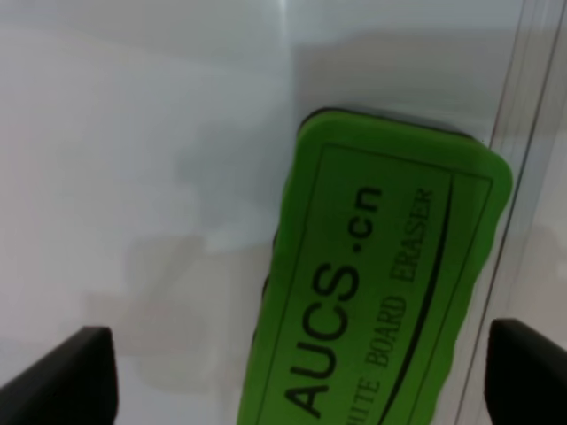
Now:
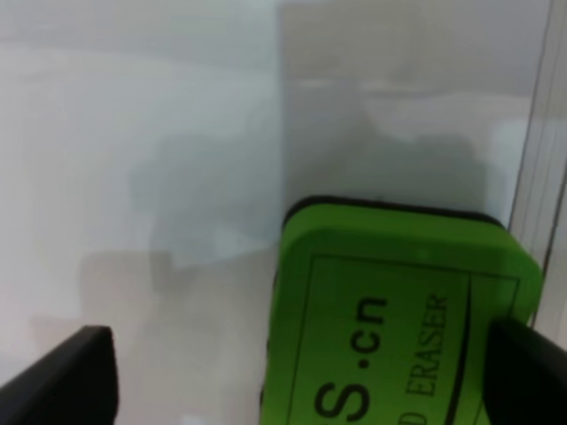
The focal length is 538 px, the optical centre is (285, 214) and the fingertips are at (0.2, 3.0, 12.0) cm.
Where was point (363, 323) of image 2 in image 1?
[360, 210]
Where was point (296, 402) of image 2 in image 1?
[297, 279]
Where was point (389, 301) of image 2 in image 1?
[383, 191]
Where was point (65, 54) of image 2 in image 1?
out of view
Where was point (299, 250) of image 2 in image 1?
[312, 138]
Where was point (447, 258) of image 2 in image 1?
[435, 157]
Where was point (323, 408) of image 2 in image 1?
[319, 286]
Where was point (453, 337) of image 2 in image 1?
[433, 229]
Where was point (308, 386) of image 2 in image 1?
[309, 264]
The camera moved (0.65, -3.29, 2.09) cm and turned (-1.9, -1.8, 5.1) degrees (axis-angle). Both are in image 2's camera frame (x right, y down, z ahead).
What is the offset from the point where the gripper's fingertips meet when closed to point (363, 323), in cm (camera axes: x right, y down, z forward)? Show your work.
Match in image 1: (360, 210)
Lens distortion: small
Corrected for the turn = (360, 210) rotated by (1.9, 1.8, -5.1) degrees = (376, 185)
Disparity in y = 185 − 323 = -138 px
Pixels from centre = 185 − 214 = -29 px
Depth = (focal length × move down − pixels from centre × move ahead) ÷ disparity = (538 × (-3.29) − (-29) × 2.09) ÷ (-138) = (-1770.02 − (-60.61)) ÷ (-138) = -1709.41 ÷ (-138) = 12.4 cm
Right of the camera = (x − centre x) × depth ÷ focal length = (363 − 285) × 12.4 ÷ 538 = 1.8 cm
Down from the camera = (y − centre y) × depth ÷ focal length = (323 − 214) × 12.4 ÷ 538 = 2.5 cm
Offset = (right, down, depth) − fingertips = (1.8, 2.5, 12.4) − (0.2, 3.0, 12.0) = (1.6, -0.5, 0.4) cm
Would closing now pinch that exact spot? yes
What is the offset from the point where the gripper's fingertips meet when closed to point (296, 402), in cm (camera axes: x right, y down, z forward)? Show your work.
Match in image 1: (297, 279)
Lens distortion: small
Corrected for the turn = (297, 279) rotated by (1.9, 1.8, -5.1) degrees = (319, 259)
Disparity in y = 259 − 402 = -143 px
Pixels from centre = 259 − 214 = 45 px
Depth = (focal length × move down − pixels from centre × move ahead) ÷ disparity = (538 × (-3.29) − 45 × 2.09) ÷ (-143) = (-1770.02 − 94.05) ÷ (-143) = -1864.07 ÷ (-143) = 13.0 cm
Right of the camera = (x − centre x) × depth ÷ focal length = (296 − 285) × 13.0 ÷ 538 = 0.3 cm
Down from the camera = (y − centre y) × depth ÷ focal length = (402 − 214) × 13.0 ÷ 538 = 4.5 cm
Offset = (right, down, depth) − fingertips = (0.3, 4.5, 13.0) − (0.2, 3.0, 12.0) = (0.1, 1.5, 1.0) cm
Would closing now pinch that exact spot? maybe
